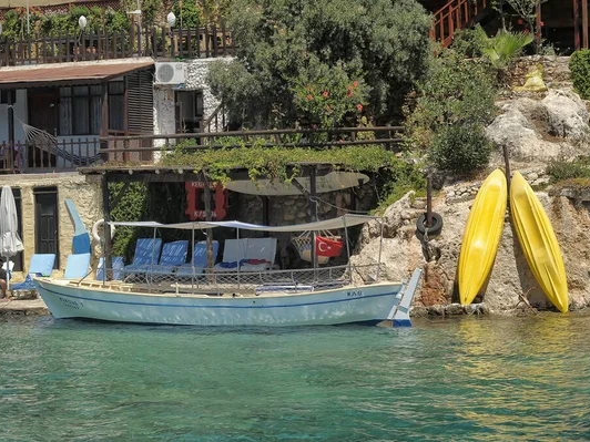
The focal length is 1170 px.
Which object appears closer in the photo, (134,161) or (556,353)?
(556,353)

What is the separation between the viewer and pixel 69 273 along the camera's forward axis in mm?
27450

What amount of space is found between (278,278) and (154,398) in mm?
10187

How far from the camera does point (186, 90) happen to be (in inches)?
1263

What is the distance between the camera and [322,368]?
62.4 feet

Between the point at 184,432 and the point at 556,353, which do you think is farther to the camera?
the point at 556,353

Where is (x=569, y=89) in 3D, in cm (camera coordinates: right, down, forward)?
(685, -329, 2928)

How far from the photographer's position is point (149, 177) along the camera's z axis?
1034 inches

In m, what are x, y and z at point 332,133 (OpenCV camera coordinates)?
(0.86, -2.03, 27.21)

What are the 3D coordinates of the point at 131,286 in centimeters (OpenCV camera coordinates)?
(-345, 138, 2473)

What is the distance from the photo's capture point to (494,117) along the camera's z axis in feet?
88.8

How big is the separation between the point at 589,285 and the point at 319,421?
1024cm

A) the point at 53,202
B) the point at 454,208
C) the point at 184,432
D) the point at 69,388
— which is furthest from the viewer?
the point at 53,202

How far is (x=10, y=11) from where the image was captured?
37.2m

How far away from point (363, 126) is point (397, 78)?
177 cm

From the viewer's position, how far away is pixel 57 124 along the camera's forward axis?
106ft

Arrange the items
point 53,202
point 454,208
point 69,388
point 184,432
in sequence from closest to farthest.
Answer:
point 184,432 < point 69,388 < point 454,208 < point 53,202

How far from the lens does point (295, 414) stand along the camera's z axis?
633 inches

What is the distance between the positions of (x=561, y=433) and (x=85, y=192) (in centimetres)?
1717

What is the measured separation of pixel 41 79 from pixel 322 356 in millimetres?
13216

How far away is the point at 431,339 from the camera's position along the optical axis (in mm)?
21251

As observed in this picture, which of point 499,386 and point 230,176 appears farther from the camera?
point 230,176

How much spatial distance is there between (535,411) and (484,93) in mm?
12018
